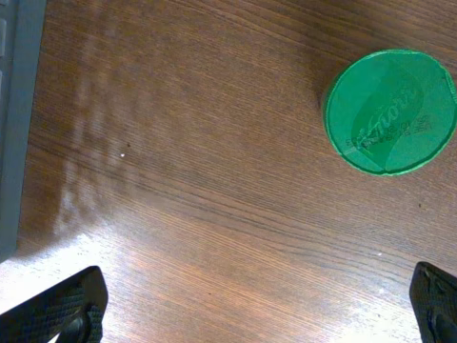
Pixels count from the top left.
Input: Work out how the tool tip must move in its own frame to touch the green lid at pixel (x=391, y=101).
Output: 6.7 centimetres to the right, 3.6 centimetres up, 8.6 centimetres forward
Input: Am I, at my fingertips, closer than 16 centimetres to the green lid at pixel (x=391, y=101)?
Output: Yes
